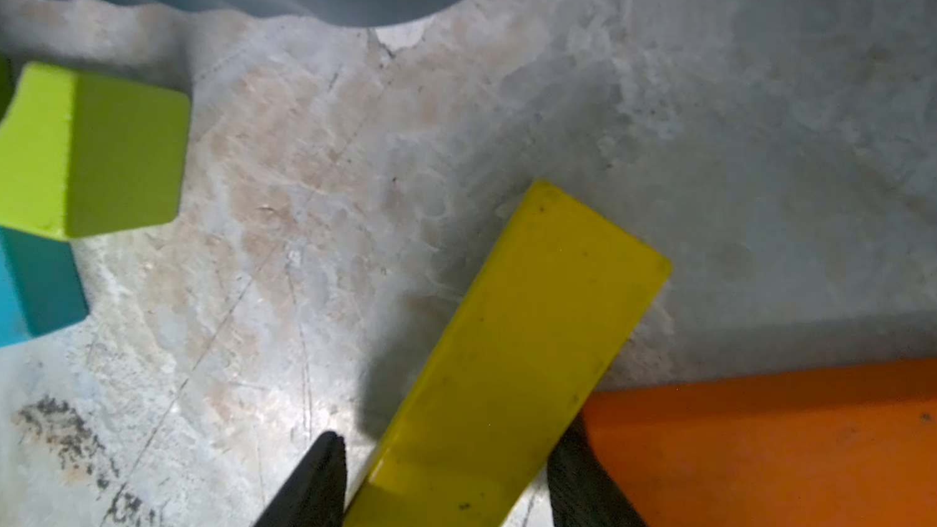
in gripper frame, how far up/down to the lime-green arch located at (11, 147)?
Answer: Up by 2.5 in
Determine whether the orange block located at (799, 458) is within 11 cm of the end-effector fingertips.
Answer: Yes
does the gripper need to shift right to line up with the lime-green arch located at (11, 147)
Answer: No
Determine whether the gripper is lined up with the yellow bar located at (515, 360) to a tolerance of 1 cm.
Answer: No
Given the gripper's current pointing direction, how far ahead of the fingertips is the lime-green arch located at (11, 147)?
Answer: 0.4 in
